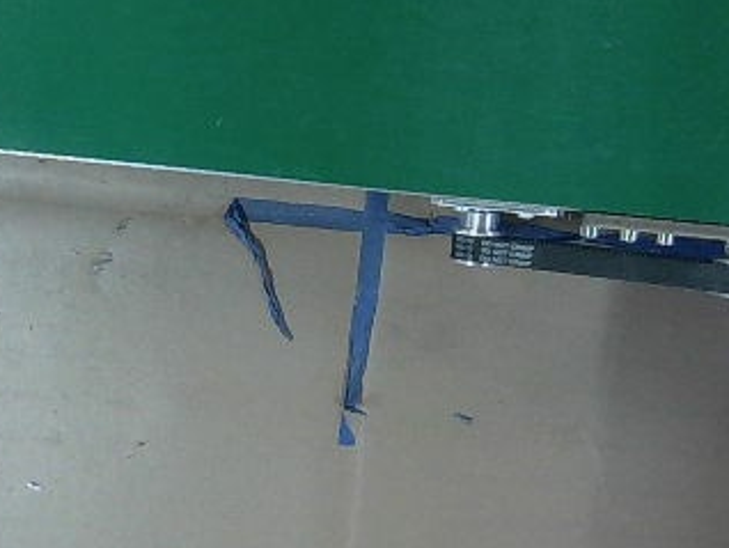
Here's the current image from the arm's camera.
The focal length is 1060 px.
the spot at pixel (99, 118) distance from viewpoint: 38.8cm
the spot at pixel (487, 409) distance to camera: 48.1cm
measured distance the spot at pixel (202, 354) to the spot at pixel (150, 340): 2.4cm
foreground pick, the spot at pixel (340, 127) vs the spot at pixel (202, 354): The spot at pixel (340, 127)
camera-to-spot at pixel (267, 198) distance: 46.5cm
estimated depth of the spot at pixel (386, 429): 48.0cm
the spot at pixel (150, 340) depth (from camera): 47.1cm
